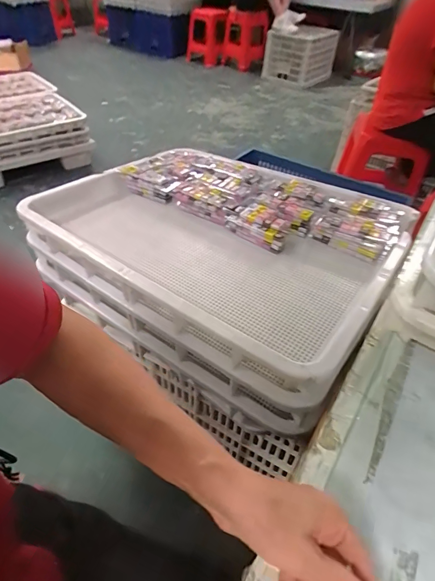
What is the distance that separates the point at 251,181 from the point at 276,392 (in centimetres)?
48.6

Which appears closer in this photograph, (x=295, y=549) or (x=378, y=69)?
(x=295, y=549)

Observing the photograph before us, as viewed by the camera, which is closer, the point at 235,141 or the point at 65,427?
the point at 65,427

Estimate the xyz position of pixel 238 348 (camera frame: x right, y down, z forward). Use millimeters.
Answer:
(28, 80, 492)

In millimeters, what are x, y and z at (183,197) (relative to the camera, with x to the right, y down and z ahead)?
(-70, -191, 735)

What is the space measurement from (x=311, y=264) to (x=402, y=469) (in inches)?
13.45

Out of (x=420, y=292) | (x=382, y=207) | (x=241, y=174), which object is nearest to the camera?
(x=420, y=292)

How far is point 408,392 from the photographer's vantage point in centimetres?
41.7

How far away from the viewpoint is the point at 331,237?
2.102 ft

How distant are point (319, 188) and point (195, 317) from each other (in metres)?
0.44

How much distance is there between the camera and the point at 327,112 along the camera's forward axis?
225.2cm

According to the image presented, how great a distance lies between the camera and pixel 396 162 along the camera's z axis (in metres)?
1.66

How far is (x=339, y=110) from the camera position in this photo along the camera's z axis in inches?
79.57

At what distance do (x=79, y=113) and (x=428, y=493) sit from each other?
235.2 centimetres

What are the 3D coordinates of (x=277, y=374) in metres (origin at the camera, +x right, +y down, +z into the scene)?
(0.078, 0.110, 0.468)

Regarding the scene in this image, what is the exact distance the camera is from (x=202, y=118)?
101.27 inches

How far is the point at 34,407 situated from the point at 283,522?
0.99m

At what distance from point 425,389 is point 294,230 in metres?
0.36

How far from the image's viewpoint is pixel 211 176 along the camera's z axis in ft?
2.63

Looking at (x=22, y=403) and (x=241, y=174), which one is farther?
(x=22, y=403)

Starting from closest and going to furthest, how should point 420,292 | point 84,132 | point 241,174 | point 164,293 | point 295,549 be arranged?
point 295,549, point 420,292, point 164,293, point 241,174, point 84,132

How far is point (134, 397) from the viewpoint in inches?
11.19

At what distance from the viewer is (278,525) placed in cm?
24.3
